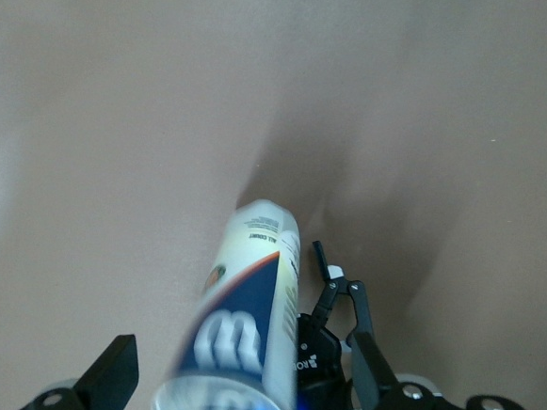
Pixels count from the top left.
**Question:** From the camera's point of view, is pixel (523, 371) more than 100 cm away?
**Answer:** Nope

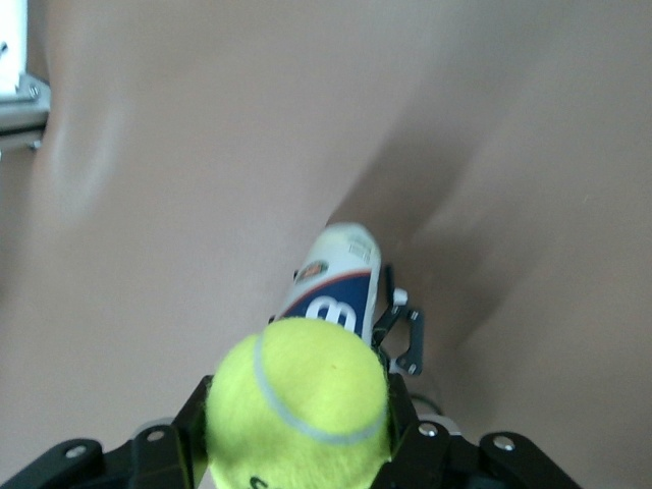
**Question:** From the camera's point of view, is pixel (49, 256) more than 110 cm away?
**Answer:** Nope

